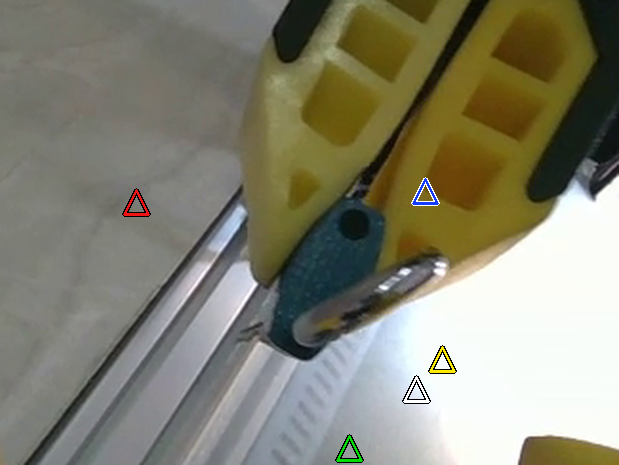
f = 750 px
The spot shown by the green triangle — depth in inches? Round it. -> 18 in.
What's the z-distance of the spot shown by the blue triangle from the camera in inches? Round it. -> 5 in.
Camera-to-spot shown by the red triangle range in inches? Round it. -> 15 in.
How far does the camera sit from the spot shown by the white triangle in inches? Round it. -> 20 in.
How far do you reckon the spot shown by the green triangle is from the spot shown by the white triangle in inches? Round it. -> 3 in.
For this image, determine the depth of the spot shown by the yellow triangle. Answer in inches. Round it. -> 21 in.
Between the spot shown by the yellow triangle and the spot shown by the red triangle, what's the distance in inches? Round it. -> 10 in.
